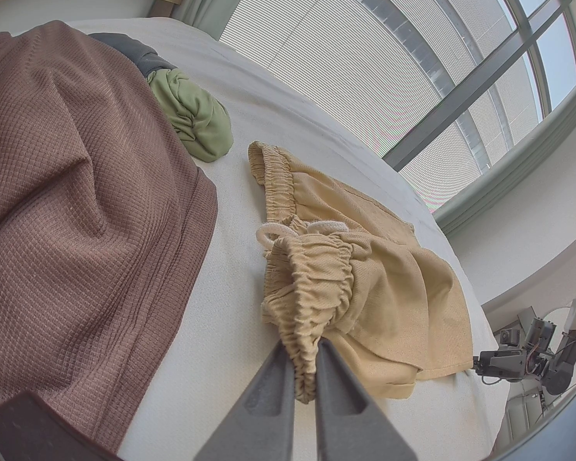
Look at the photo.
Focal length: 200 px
What's the camera depth reading for the spot at pixel (402, 267)?
The distance between the lens and the spot at pixel (402, 267) is 11.3 centimeters.
Between the spot at pixel (471, 183) and the spot at pixel (364, 140), what's the distance?
The actual distance between the spot at pixel (471, 183) and the spot at pixel (364, 140) is close to 108.5 centimeters.
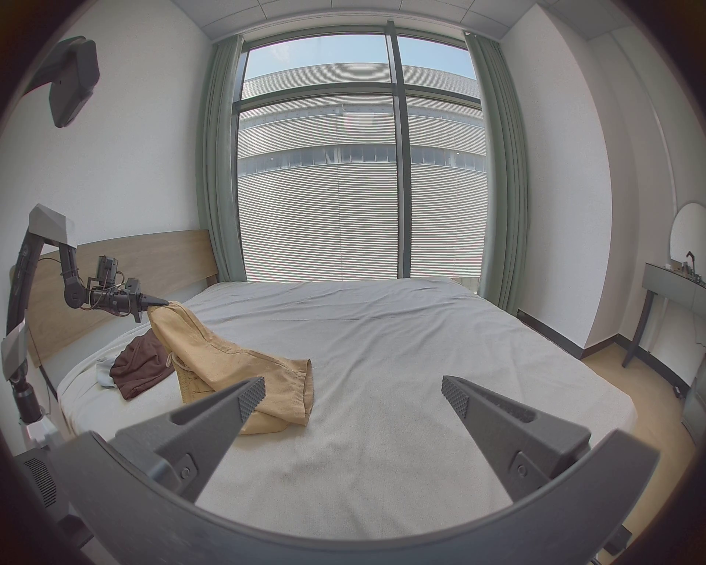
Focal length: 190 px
What's the camera depth reading for the spot at pixel (487, 143)?
The distance between the lens and the spot at pixel (487, 143) is 114.3 centimeters.
Between the spot at pixel (209, 192) and the spot at pixel (367, 248), what's the distance?
The actual distance between the spot at pixel (209, 192) and the spot at pixel (367, 248) is close to 142.1 centimeters.
